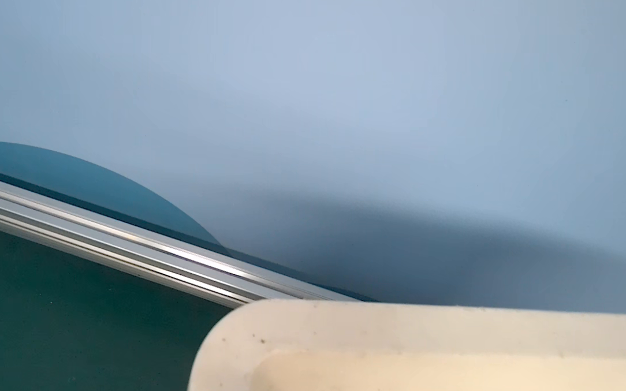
Please tell me the depth of the spot at (7, 312) as seen from the camera. Answer in cm.
Around 31.0 cm.
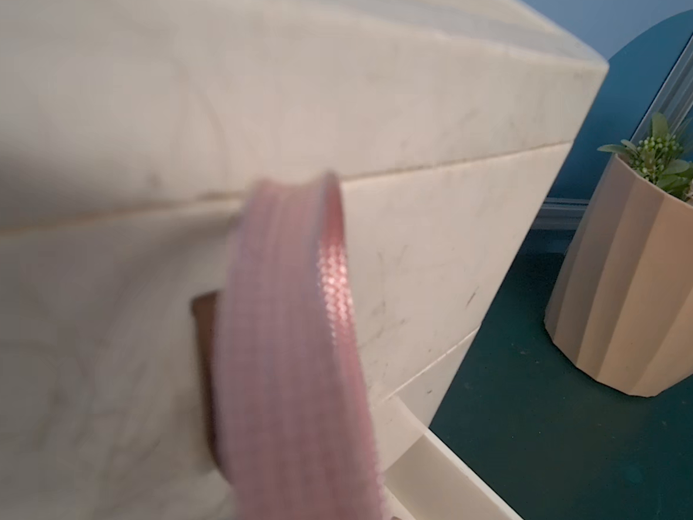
Please tell me the depth of the spot at (571, 436) as seen from the camera. Answer in cm.
Around 29.4 cm.
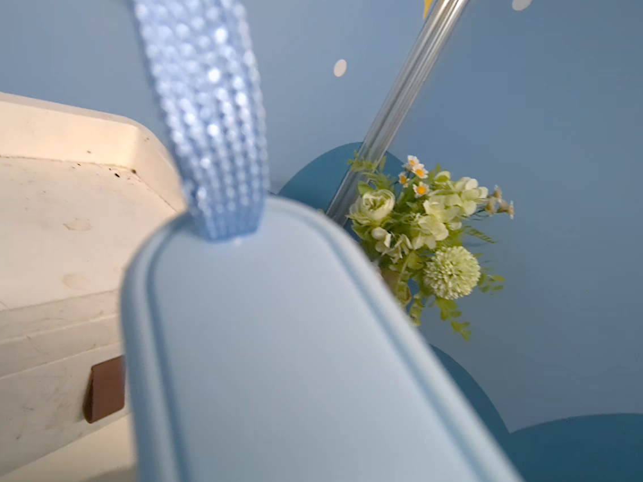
Please tell me the depth of the spot at (51, 52) as seen from the camera. Answer in cm.
Around 36.9 cm.
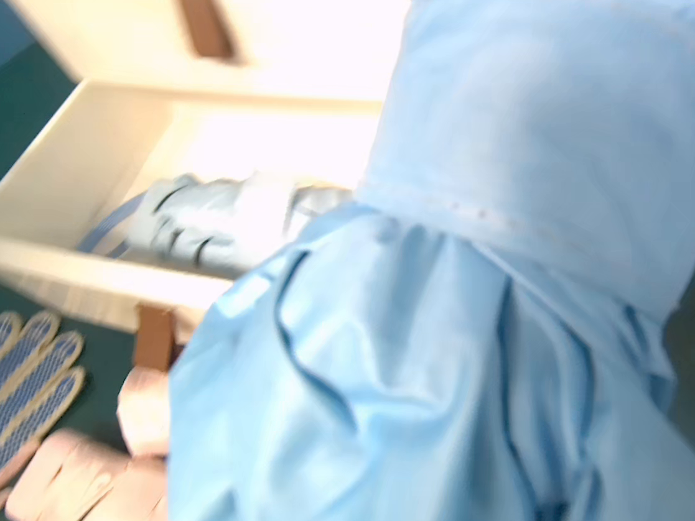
Please tell me the depth of the spot at (503, 92) as seen from the camera. Answer in cm.
Around 7.3 cm.
